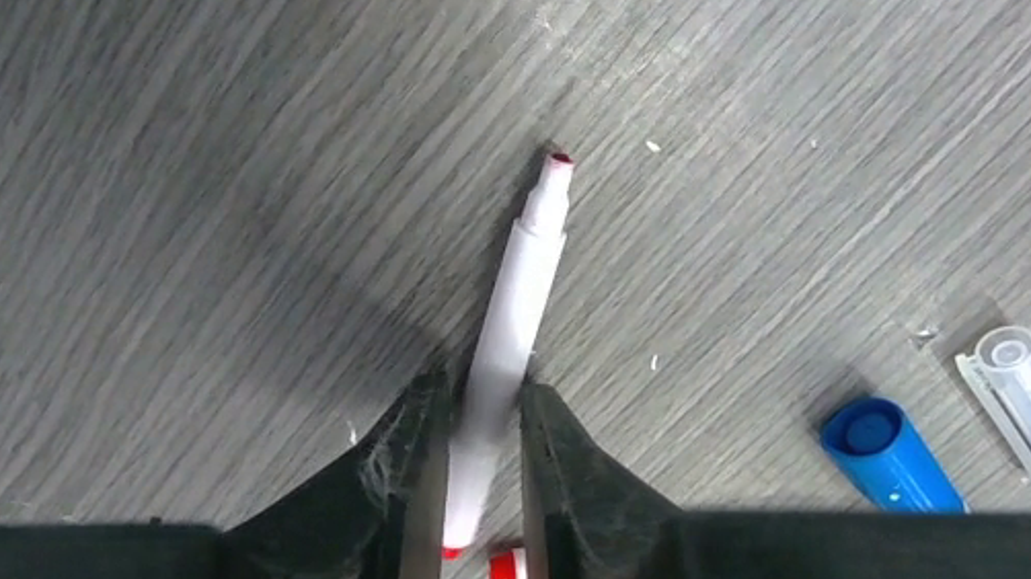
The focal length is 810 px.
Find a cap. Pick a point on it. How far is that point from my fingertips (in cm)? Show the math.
Where the fingertips would meet: pixel (475, 384), depth ≈ 14.9 cm
Cap: pixel (871, 442), depth ≈ 15.4 cm
Forward = object depth − fingertip depth = 15.4 − 14.9 = 0.5 cm
Right of the fingertips ≈ 7.6 cm
Down from the fingertips ≈ 1.2 cm
Total distance = √(forward² + right² + down²) = √(0.5² + 7.6² + 1.2²) = 7.7 cm
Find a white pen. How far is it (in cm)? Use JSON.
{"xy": [530, 263], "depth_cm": 13.4}
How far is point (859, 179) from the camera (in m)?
0.138
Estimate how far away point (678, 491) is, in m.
0.168
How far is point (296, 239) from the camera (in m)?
0.132
